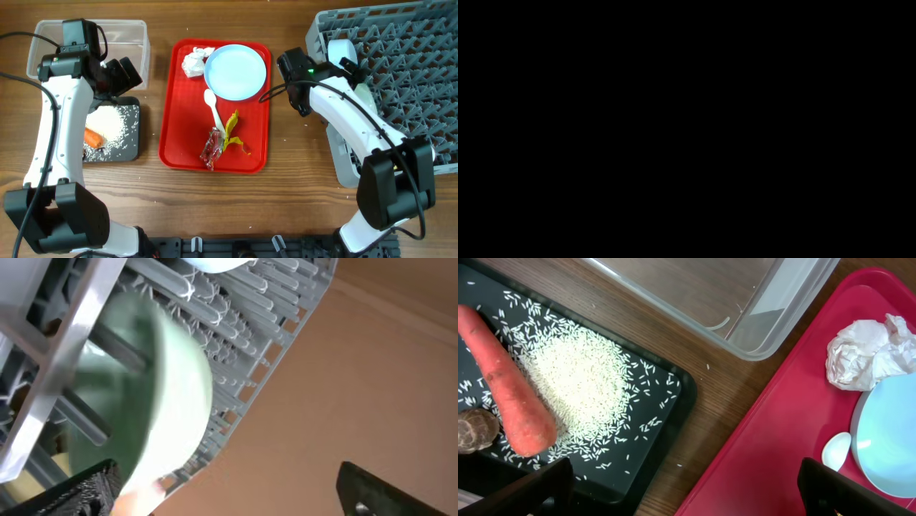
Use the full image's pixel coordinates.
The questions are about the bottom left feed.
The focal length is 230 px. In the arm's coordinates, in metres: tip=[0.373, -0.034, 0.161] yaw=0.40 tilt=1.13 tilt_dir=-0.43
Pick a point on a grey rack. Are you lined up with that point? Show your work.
Grey rack: pixel (243, 322)
Spot straight below the gripper: (8, 306)
Offset right in the picture ≈ 0.217 m
Offset up in the picture ≈ -0.210 m
Picture right, in the arm's axes = (cos(yaw), sin(yaw)) = (cos(0.40), sin(0.40)) = (0.921, 0.389)
Picture up, in the arm's axes = (-sin(yaw), cos(yaw)) = (-0.389, 0.921)
Move = offset right × picture right + offset up × picture up = 0.217 × (0.921, 0.389) + (-0.210) × (-0.389, 0.921) = (0.282, -0.109) m
New position = tip + move = (0.373, -0.034) + (0.282, -0.109) = (0.655, -0.143) m
Length of the move = √(0.282² + (-0.109)²) = 0.302 m
Lined up (within 0.02 m)? 0.302 ≥ 0.02, so no
